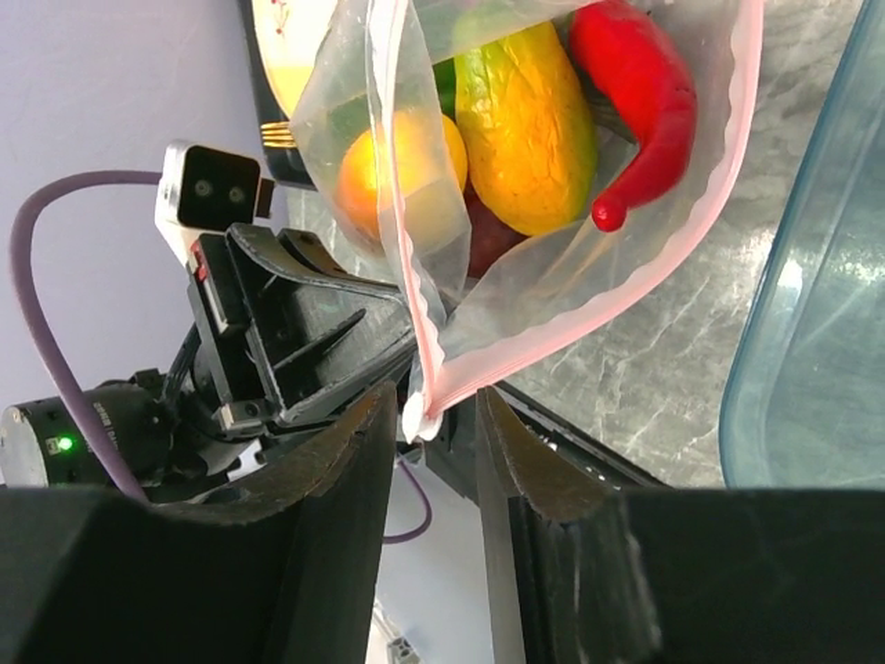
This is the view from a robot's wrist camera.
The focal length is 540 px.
Laterally, the red chili at column 628, row 56 lies away from the gripper tips by 72 millimeters to the right.
The larger mango at column 523, row 118 lies roughly 139 millimeters from the fingertips.
Measured along the approach axis, the fingertips are short of the red chili at column 628, row 56 by 134 millimeters.
